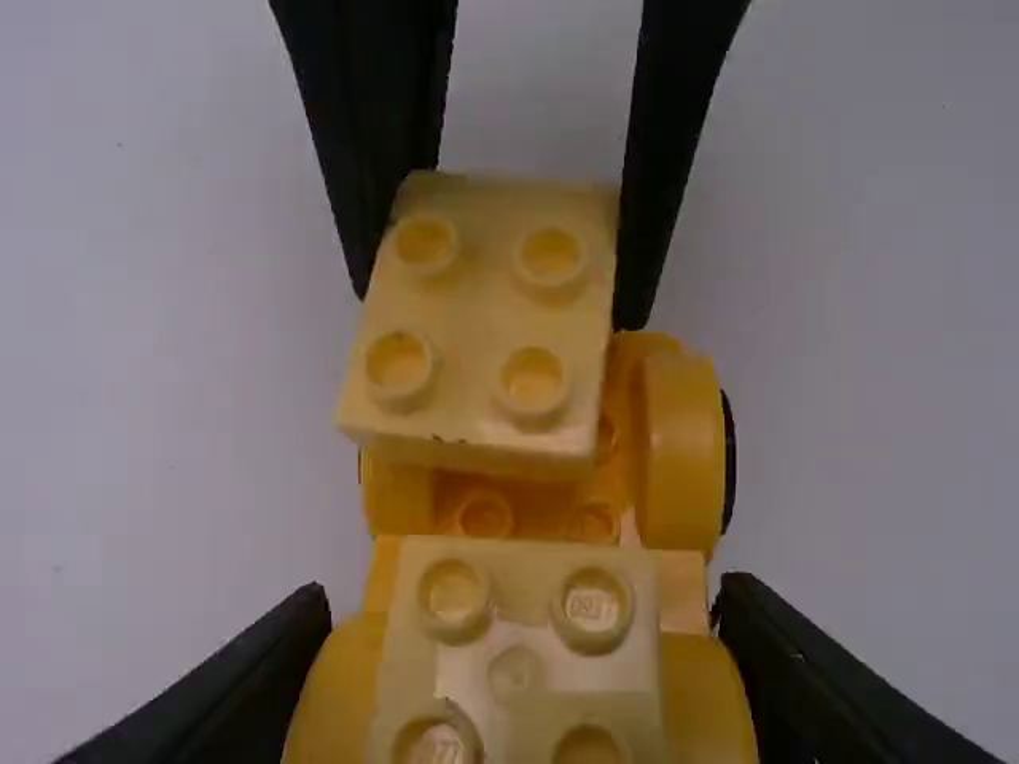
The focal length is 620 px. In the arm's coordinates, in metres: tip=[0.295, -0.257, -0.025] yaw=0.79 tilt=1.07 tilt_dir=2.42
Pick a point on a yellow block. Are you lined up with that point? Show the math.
Yellow block: at (480, 358)
Where the gripper would land if it went straight down: (526, 613)
Error right in the image: about -0.001 m
Error up in the image: about 0.020 m
Image right, in the arm's axes = (cos(yaw), sin(yaw)) = (cos(0.79), sin(0.79)) = (0.704, 0.710)
Image up, in the arm's axes = (-sin(yaw), cos(yaw)) = (-0.710, 0.704)
Move = error right * image right + error up * image up = -0.001 * (0.704, 0.710) + 0.020 * (-0.710, 0.704) = (-0.015, 0.013) m
New position = tip + move = (0.295, -0.257) + (-0.015, 0.013) = (0.280, -0.244) m
Length of the move = sqrt((-0.015)^2 + 0.013^2) = 0.01985 m
Lined up (within 0.02 m)? 0.01985 < 0.02, so yes
